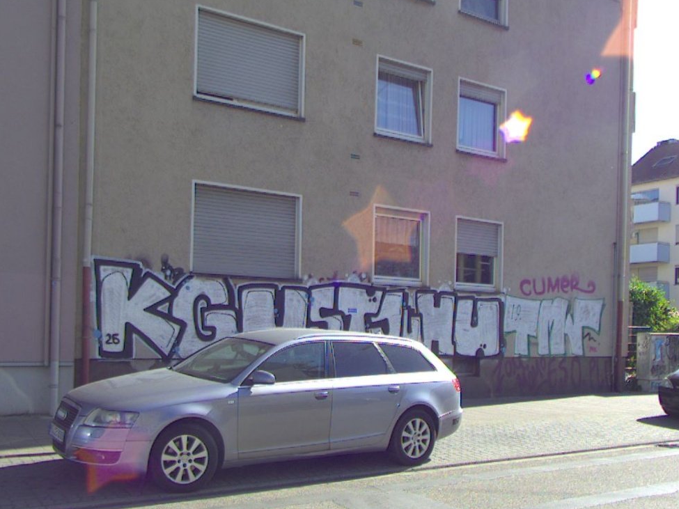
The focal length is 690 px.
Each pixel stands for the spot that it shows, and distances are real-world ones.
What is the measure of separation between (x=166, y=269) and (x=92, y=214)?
1.37 meters

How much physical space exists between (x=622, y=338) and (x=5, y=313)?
56.0 feet

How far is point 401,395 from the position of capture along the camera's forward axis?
7.74 metres

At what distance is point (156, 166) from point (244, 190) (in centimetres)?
164

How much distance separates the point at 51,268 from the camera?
960 centimetres

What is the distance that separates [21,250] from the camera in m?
9.50

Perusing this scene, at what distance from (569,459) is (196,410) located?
464cm

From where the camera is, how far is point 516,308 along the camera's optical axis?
50.7 feet

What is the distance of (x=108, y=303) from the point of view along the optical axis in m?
10.2

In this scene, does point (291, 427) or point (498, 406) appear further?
point (498, 406)

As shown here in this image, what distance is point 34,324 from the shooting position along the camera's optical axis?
949 centimetres

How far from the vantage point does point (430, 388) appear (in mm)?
8006

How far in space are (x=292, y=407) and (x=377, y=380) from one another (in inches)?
47.9

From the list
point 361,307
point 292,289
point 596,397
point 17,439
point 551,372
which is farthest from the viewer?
point 551,372

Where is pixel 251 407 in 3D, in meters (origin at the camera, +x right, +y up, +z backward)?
(-0.87, -1.44, -6.56)

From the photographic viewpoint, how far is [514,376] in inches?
604

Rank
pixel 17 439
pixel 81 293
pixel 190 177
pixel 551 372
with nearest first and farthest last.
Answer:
pixel 17 439, pixel 81 293, pixel 190 177, pixel 551 372

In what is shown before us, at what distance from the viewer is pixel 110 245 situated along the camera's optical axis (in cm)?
1030

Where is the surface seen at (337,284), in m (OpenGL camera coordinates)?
(-0.06, -0.54, -12.70)

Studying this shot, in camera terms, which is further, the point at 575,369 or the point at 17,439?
the point at 575,369

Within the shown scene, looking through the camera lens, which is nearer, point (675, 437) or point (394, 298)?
point (675, 437)

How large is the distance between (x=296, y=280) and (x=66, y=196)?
4151 mm

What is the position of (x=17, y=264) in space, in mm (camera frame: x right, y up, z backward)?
(-4587, -122, -9418)
